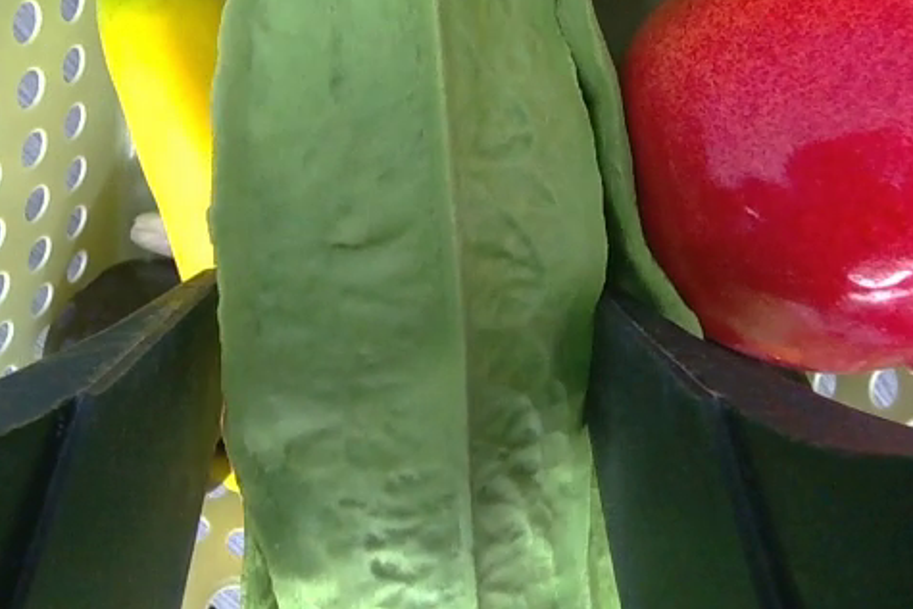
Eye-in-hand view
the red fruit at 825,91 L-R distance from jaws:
Right by 60 mm
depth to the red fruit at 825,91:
105 mm
